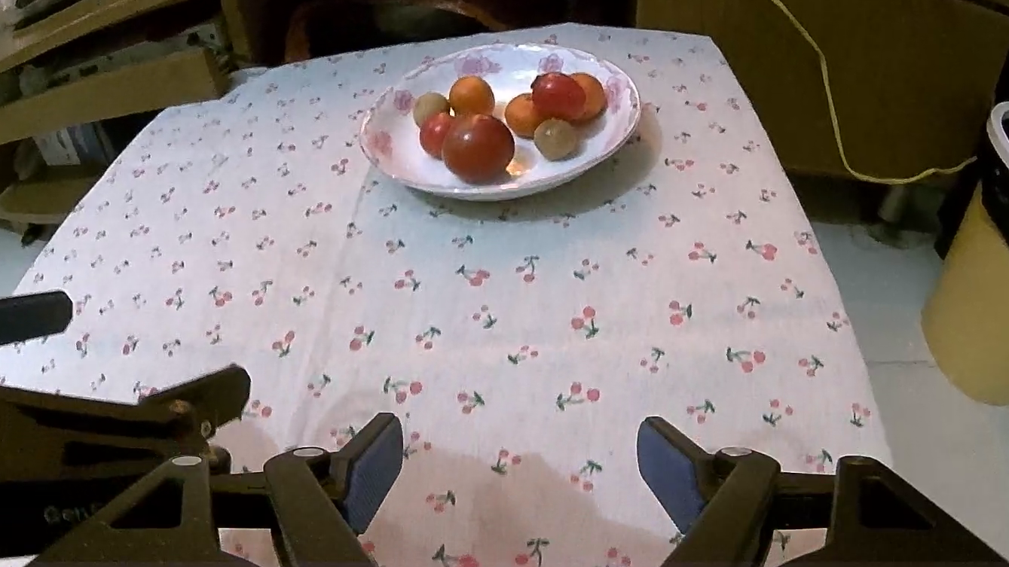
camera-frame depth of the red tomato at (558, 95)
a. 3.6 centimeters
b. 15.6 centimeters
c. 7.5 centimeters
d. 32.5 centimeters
d. 32.5 centimeters
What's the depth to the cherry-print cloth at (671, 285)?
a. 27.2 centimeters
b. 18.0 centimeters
a. 27.2 centimeters
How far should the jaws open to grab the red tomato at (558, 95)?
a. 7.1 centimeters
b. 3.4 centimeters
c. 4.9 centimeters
b. 3.4 centimeters
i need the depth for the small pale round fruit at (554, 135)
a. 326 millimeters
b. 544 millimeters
a. 326 millimeters
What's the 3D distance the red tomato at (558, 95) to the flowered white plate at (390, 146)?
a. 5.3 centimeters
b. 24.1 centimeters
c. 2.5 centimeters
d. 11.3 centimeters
d. 11.3 centimeters
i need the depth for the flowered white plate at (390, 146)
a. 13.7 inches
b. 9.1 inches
a. 13.7 inches
